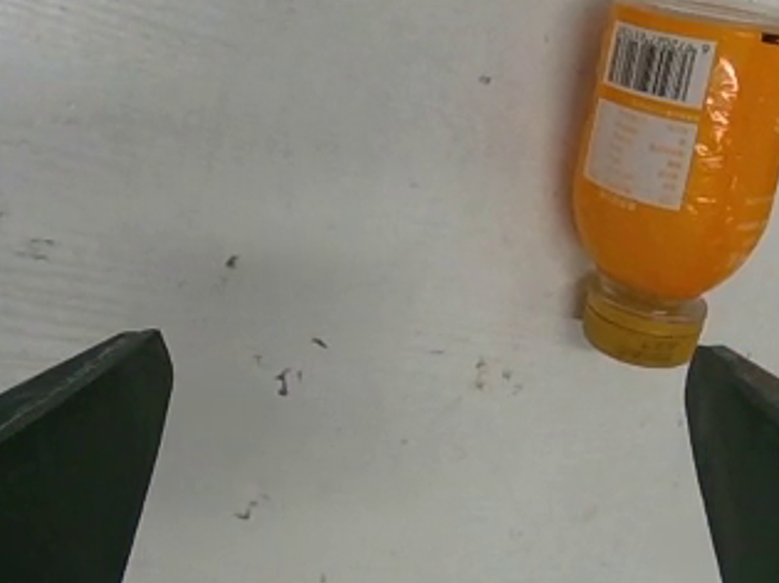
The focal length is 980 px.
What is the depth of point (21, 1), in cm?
24.0
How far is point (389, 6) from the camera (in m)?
0.287
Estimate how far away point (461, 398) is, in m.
0.330
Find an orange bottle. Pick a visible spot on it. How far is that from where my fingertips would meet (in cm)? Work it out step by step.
Where the fingertips would meet: at (422, 362), depth ≈ 14.9 cm
Orange bottle: at (698, 80), depth ≈ 27.6 cm
Forward = object depth - fingertip depth = 27.6 - 14.9 = 12.7 cm
Right of the fingertips ≈ 7.4 cm
Down from the fingertips ≈ -6.6 cm
Total distance = √(forward² + right² + down²) = √(12.7² + 7.4² + (-6.6)²) = 16.1 cm
